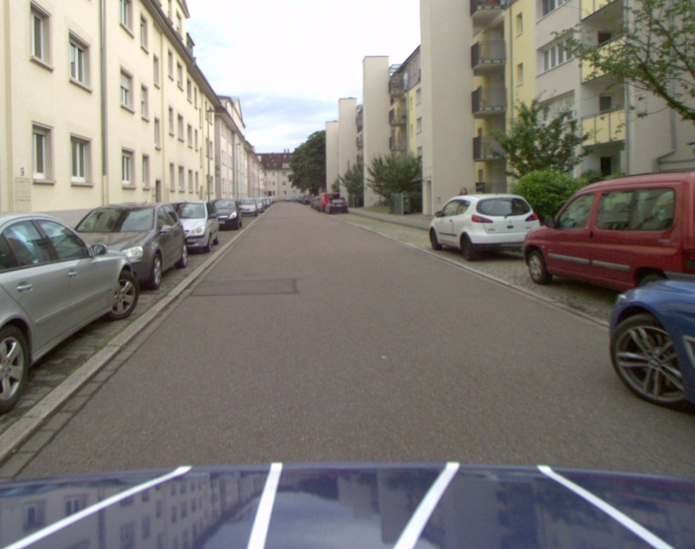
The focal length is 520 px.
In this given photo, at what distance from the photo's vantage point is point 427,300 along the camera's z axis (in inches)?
335

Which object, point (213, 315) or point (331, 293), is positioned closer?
point (213, 315)

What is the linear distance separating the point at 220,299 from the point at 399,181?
34441 mm

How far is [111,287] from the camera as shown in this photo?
5.85 meters

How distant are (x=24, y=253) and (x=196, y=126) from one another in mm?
33698

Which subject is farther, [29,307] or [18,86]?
[18,86]

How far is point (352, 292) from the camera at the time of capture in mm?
8995

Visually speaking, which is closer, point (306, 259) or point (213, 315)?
point (213, 315)

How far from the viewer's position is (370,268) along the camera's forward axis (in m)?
11.9

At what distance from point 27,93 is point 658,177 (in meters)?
21.2

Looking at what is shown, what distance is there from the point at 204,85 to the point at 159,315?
3415cm

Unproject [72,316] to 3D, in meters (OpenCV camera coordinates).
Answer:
(-2.63, 0.40, 4.78)

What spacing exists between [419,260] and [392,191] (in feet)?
95.7

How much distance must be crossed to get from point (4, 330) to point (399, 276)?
7.91 meters

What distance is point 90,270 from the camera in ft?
17.5

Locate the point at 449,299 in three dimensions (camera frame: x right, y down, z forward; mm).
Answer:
(1557, 357, 8617)

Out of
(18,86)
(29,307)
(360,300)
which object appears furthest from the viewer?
(18,86)

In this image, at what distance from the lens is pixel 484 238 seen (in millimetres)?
11938

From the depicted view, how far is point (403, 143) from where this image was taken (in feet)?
187

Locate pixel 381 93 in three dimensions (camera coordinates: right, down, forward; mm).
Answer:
(3550, -19357, 54409)

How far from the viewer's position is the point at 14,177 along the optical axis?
36.0 feet

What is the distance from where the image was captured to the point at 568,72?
79.8ft

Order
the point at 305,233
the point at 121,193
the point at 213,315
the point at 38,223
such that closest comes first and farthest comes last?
the point at 213,315 → the point at 38,223 → the point at 121,193 → the point at 305,233
